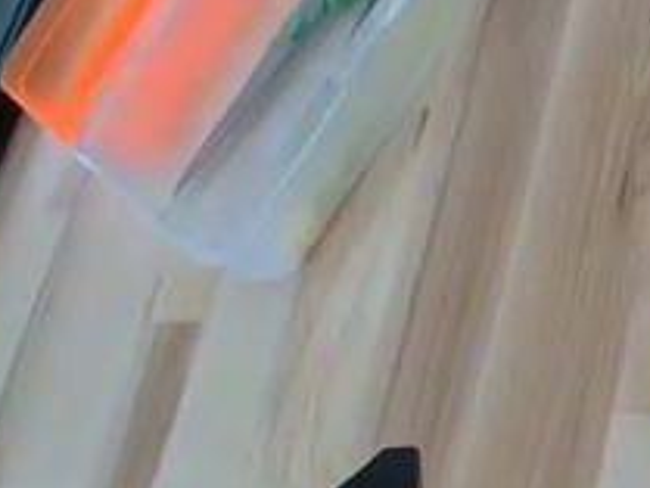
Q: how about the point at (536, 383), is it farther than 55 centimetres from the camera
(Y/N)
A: N
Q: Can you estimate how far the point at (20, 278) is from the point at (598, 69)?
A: 30.9 centimetres
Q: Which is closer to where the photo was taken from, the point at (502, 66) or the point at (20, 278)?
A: the point at (502, 66)
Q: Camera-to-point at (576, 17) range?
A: 31.4 centimetres
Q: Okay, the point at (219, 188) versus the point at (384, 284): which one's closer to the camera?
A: the point at (384, 284)
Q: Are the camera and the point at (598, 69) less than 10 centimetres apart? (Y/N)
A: N
